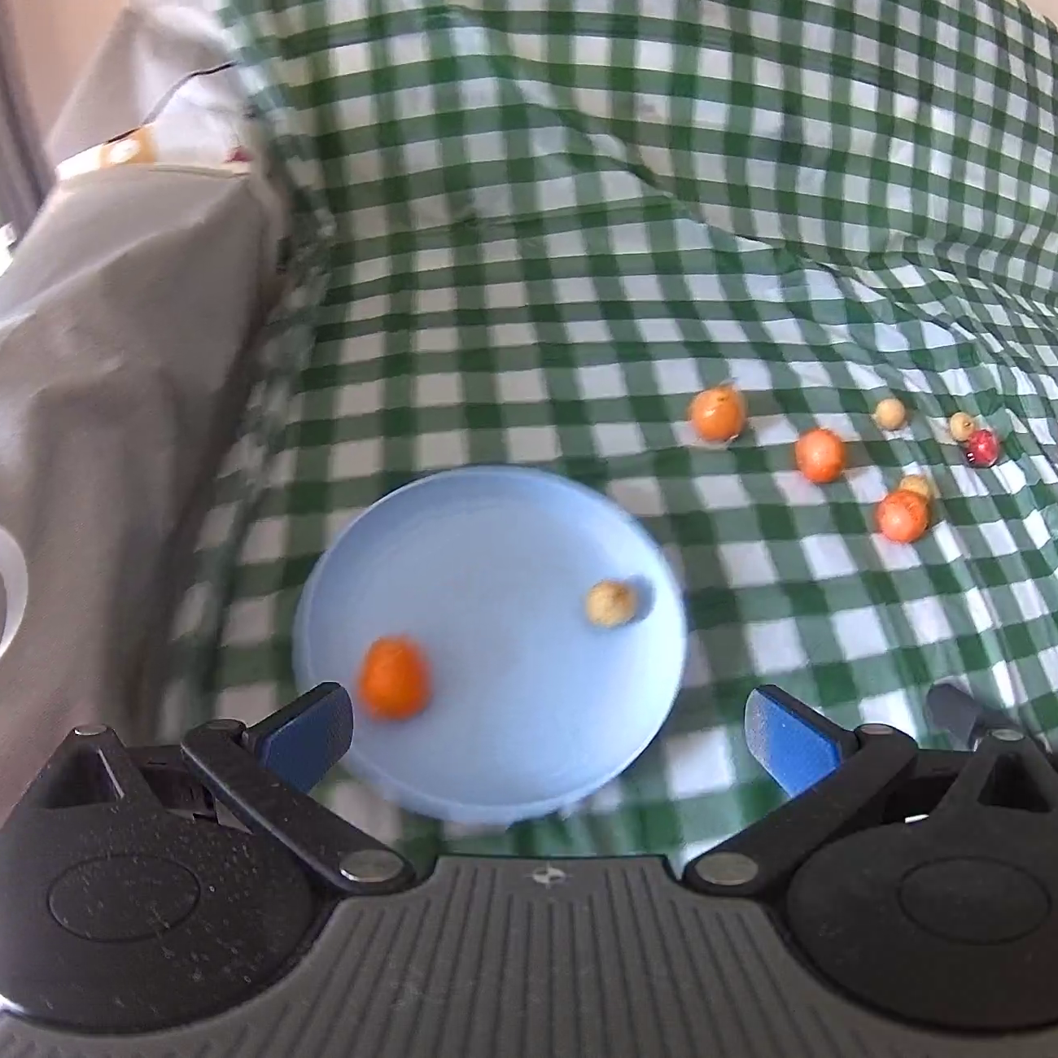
direct distance the small tan fruit at 612,602–the green checked cloth at 652,243 - 14.4 inches
estimated width of the orange fruit at 394,677 - 1.3 inches
the small tan fruit at 612,602 z-depth - 12.1 inches
d(the orange fruit at 394,677, the light blue plate at 488,757) - 2.3 inches
